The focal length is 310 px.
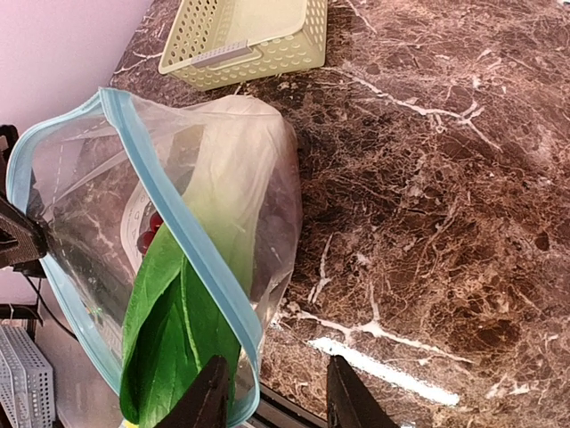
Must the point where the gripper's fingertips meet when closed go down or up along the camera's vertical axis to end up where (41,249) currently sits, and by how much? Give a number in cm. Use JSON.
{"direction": "up", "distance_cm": 3.7}

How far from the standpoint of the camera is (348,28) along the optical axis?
32.5cm

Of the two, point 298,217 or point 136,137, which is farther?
point 298,217

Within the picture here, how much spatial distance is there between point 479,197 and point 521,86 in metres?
0.133

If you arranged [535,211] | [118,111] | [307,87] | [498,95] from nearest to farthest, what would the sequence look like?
[118,111]
[535,211]
[498,95]
[307,87]

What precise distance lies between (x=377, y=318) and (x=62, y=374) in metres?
0.686

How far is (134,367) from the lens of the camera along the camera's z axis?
0.121m

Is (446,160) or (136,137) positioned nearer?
(136,137)

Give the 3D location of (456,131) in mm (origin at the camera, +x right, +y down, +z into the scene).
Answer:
(173, -80, 252)

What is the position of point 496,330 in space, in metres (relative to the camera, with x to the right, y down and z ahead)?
(0.193, 0.102, 0.207)

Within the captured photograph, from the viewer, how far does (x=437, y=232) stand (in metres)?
0.249

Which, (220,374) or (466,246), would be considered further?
(466,246)

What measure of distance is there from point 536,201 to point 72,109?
81.8cm

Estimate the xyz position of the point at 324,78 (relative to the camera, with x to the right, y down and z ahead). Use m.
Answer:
(0.056, -0.157, 0.329)

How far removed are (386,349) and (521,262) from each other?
14.7 centimetres

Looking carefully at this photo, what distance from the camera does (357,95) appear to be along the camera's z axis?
1.004 feet

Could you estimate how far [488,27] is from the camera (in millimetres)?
242

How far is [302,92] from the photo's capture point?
0.339 metres

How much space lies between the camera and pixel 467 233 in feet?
0.772

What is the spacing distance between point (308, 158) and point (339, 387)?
10.56 inches

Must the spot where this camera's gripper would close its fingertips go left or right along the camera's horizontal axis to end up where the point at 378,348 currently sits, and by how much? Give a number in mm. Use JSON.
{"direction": "right", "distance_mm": 94}

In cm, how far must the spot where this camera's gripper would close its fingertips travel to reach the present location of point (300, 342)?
21.2

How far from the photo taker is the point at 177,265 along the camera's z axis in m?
0.135

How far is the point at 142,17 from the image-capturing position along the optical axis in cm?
62.6

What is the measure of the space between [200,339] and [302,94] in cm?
29.8

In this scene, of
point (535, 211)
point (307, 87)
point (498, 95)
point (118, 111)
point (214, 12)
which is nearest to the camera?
point (118, 111)

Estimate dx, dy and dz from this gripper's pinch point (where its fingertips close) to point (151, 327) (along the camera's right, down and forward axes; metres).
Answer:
(-0.060, 0.002, 0.037)
